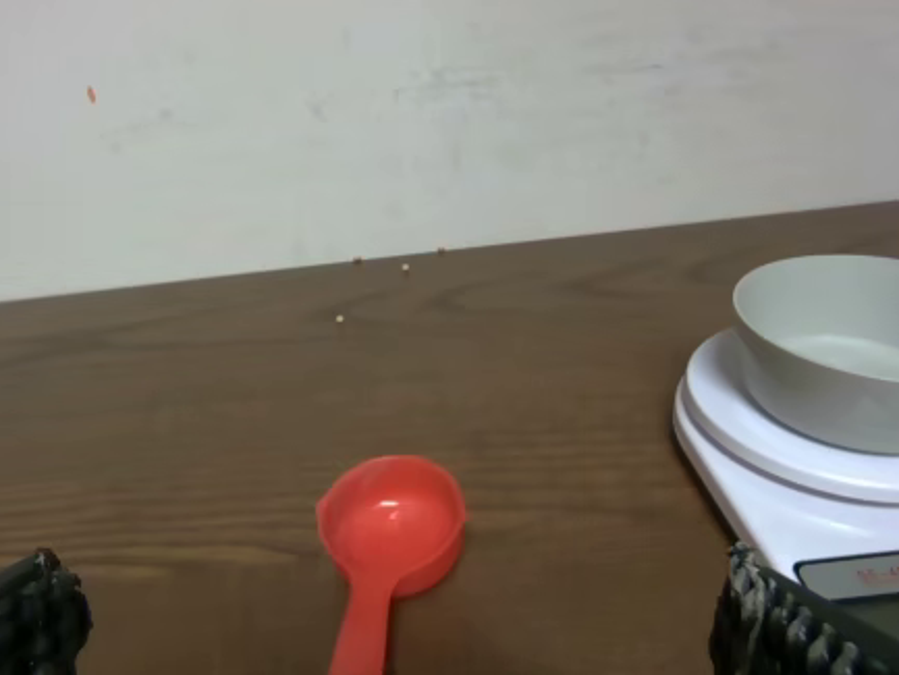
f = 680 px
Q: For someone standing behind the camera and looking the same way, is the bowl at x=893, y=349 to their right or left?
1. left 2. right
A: 2
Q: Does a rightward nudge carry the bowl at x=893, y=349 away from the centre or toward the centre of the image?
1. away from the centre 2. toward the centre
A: 1
